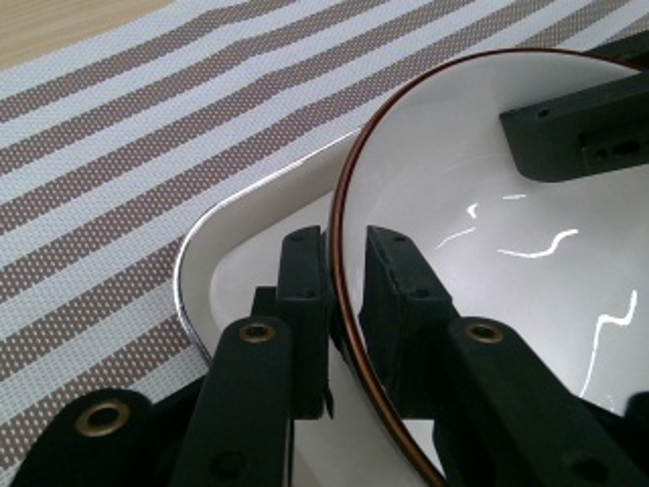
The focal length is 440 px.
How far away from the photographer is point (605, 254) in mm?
138

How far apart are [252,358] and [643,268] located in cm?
12.4

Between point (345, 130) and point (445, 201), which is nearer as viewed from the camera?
point (445, 201)

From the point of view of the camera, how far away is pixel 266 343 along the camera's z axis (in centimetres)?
6.7

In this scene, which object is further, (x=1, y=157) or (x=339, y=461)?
(x=1, y=157)

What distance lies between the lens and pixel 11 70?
0.572 feet

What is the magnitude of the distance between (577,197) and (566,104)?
0.041 meters

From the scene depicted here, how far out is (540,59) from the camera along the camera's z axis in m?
0.100

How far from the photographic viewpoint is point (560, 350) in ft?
0.474

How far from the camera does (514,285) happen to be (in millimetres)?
148

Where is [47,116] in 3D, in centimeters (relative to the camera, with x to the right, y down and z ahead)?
(-10.8, -5.0, 16.7)

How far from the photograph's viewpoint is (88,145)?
0.536 ft

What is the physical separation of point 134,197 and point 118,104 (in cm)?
4.5

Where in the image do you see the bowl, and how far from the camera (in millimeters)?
(524, 264), 147 millimeters

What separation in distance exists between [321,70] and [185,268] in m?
0.114

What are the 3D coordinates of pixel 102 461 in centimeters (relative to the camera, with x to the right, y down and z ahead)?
(-2.6, 2.6, 5.0)

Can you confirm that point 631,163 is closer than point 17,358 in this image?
Yes

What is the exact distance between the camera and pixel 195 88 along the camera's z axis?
0.597 ft
